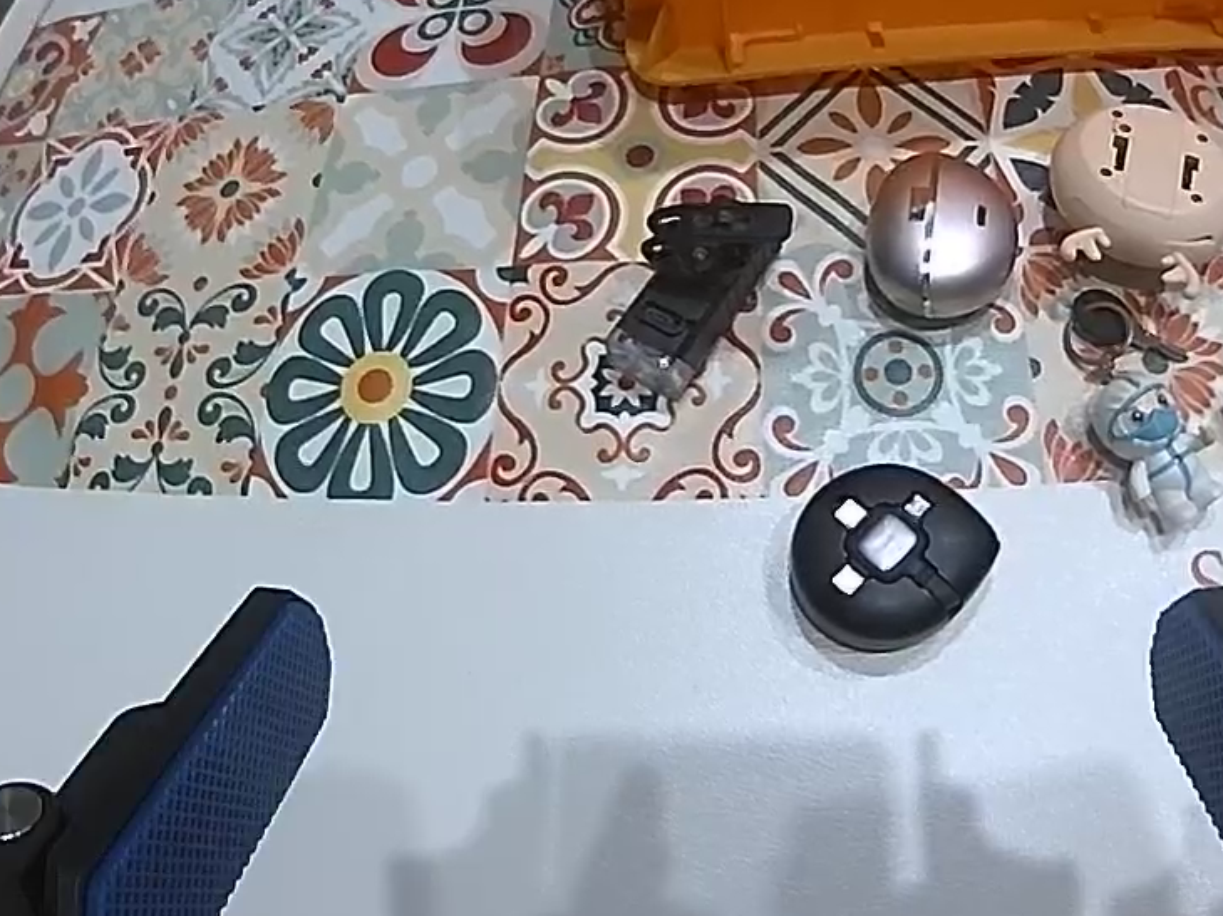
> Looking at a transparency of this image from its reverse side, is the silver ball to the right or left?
left
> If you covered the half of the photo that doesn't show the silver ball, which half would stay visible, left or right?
right
